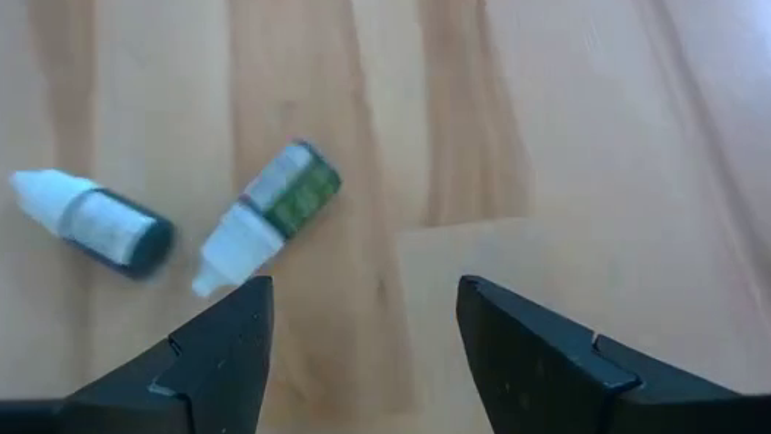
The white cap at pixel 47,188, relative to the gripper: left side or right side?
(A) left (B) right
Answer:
(A) left
